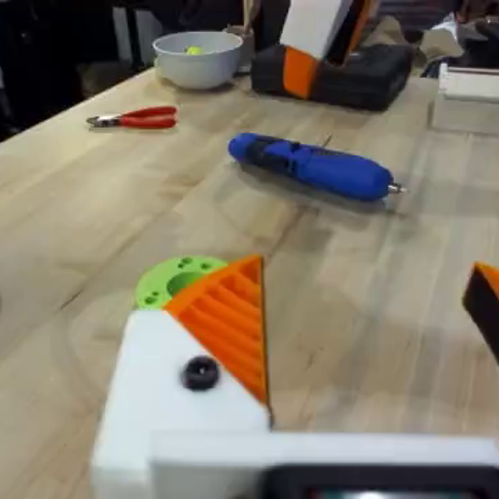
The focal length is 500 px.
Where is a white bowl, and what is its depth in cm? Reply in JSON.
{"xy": [197, 58], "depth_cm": 80.4}
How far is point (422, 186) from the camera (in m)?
0.584
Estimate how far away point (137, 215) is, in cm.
54.6
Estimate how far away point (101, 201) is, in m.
0.573
